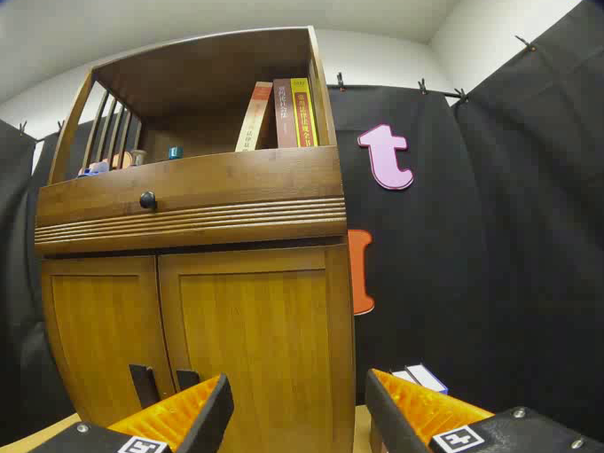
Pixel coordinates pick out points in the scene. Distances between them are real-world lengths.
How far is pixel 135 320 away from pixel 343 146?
0.96 meters

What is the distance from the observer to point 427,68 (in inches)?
68.94

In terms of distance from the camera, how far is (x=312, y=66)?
0.62 metres

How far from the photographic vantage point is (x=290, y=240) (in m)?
0.42

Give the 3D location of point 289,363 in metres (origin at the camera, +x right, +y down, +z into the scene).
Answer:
(-0.017, 0.239, 0.389)

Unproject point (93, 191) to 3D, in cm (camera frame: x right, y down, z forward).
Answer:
(-36.9, -7.7, 40.5)

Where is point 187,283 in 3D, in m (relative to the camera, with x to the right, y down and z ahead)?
(-0.176, 0.098, 0.405)

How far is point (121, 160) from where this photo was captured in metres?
0.75

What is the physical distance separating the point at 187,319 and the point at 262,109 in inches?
21.91

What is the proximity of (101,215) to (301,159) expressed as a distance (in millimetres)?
355

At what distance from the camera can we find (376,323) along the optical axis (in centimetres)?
92.4

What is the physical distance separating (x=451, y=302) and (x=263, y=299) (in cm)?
81.4

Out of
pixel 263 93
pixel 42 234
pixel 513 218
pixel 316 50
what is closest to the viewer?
pixel 42 234

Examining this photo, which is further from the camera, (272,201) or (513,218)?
(513,218)

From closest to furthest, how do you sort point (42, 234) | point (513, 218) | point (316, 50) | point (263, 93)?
point (42, 234)
point (316, 50)
point (263, 93)
point (513, 218)

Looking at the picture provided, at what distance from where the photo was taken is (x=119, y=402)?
0.36 meters

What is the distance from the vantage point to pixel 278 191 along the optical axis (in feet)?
1.40

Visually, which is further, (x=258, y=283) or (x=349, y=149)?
(x=349, y=149)

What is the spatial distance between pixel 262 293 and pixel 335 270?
0.11m

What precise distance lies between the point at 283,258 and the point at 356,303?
2.052ft

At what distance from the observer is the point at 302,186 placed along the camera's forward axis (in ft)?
1.41

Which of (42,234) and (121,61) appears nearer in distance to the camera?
(42,234)

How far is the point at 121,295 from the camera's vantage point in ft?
1.29
